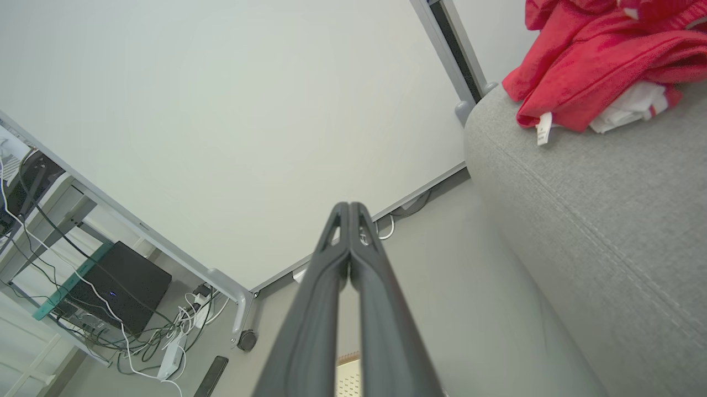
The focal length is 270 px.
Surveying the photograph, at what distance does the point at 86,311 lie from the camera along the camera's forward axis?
4.811ft

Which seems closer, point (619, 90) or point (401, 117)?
point (619, 90)

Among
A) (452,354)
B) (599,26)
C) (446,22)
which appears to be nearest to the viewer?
(599,26)

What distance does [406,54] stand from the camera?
24.60 inches

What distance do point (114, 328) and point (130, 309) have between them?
13.4 centimetres

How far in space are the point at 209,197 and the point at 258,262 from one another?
11.28 inches

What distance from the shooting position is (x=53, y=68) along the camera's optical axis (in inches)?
23.31

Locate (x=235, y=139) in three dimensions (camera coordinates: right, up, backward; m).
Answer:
(-0.304, 0.154, -0.707)

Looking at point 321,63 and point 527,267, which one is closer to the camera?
point 527,267

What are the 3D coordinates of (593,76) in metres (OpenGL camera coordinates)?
(0.187, 0.094, -0.199)

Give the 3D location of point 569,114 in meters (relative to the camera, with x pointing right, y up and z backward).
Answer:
(0.194, 0.074, -0.233)

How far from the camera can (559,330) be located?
440 millimetres

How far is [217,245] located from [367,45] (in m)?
0.754

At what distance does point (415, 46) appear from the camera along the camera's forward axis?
0.616m

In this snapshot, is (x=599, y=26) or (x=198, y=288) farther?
(x=198, y=288)

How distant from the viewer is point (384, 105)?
683mm

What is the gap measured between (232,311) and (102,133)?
0.824 m

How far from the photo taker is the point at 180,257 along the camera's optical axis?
909 millimetres

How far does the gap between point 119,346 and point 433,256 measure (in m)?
2.006

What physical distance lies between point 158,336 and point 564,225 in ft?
6.152

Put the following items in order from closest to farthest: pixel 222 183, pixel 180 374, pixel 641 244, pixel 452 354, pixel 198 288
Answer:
1. pixel 641 244
2. pixel 452 354
3. pixel 222 183
4. pixel 180 374
5. pixel 198 288

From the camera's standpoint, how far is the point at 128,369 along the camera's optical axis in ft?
4.450

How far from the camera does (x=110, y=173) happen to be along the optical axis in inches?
29.11
